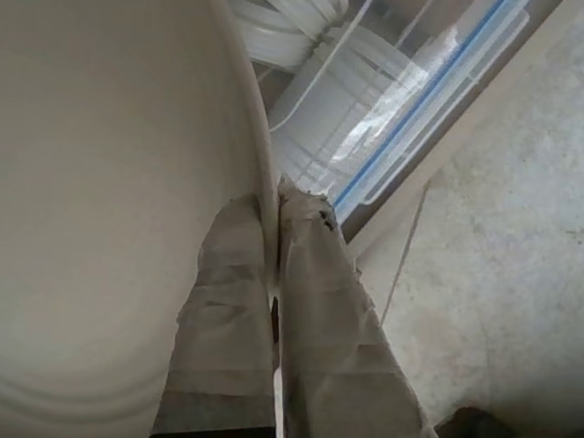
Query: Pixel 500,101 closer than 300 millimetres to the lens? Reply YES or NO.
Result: NO
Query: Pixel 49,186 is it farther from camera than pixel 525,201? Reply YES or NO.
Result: NO
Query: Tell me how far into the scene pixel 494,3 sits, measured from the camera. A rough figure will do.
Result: 312 millimetres
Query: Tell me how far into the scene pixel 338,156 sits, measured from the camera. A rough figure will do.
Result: 376 millimetres
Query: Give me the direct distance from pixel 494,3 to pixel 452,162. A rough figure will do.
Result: 350 millimetres
